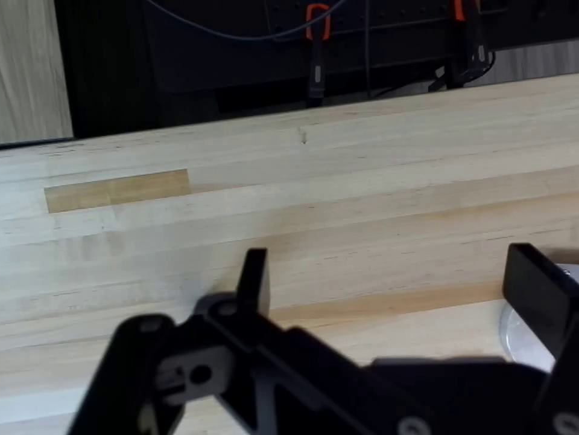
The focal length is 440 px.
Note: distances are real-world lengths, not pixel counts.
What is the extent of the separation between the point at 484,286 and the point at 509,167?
6.50 inches

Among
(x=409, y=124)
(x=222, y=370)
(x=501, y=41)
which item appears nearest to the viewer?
(x=222, y=370)

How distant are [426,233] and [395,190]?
0.07 m

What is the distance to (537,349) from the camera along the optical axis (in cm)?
59.8

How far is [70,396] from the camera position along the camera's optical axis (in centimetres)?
61.0

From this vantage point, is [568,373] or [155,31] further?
[155,31]

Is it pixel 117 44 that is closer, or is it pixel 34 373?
pixel 34 373

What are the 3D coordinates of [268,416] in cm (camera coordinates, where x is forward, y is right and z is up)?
(10.1, -0.5, -4.6)

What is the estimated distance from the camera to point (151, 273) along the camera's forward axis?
0.59 m

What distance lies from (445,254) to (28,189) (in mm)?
558

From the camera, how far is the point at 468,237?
1.960 ft

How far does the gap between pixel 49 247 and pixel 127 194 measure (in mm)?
124

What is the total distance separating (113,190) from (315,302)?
30.5 cm

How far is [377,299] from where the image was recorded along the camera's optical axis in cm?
60.1

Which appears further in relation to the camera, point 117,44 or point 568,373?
point 117,44

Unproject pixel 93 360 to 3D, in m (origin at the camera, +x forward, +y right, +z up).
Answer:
(0.605, -0.263, -0.192)

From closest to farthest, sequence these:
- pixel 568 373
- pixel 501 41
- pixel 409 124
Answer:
pixel 568 373
pixel 409 124
pixel 501 41

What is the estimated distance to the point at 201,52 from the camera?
2.056 ft

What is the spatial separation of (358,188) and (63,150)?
387 mm

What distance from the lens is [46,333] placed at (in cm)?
60.1

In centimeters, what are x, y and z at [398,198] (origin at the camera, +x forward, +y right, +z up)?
(59.1, 14.8, 2.6)

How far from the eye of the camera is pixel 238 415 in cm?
11.1

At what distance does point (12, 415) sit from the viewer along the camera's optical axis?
612 mm
